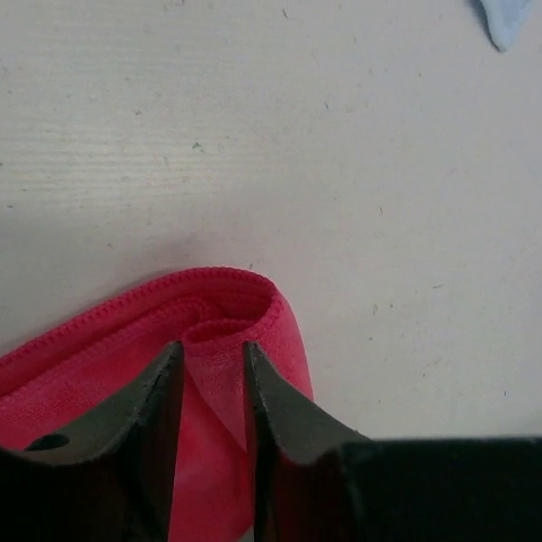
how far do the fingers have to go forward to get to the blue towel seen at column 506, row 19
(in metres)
About 0.265 metres, forward only.
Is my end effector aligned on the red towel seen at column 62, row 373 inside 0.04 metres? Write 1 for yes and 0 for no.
0
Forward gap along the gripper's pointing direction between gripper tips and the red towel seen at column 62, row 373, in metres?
Something like 0.016 metres.
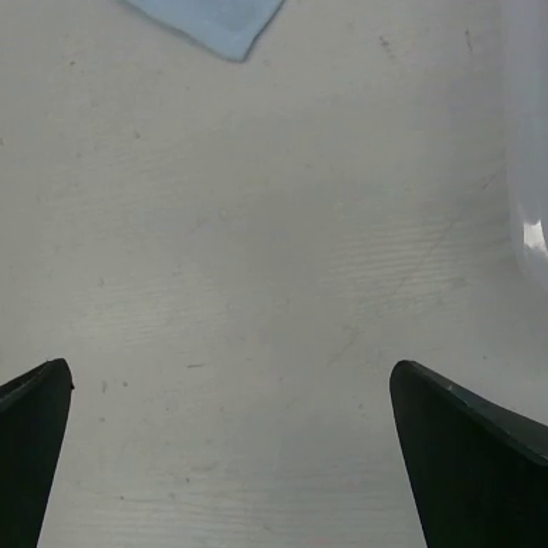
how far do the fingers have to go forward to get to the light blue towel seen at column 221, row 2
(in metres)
About 0.264 metres, forward only.
